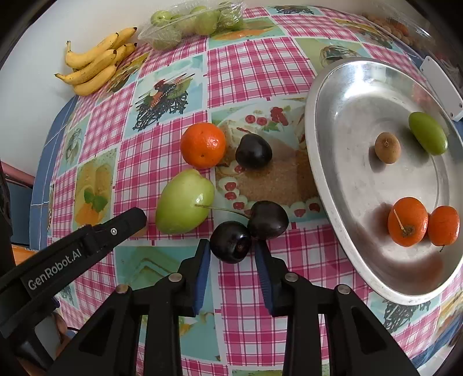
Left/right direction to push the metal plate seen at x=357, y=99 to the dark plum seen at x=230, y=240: left.
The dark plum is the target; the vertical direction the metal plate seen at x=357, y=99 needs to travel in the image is down.
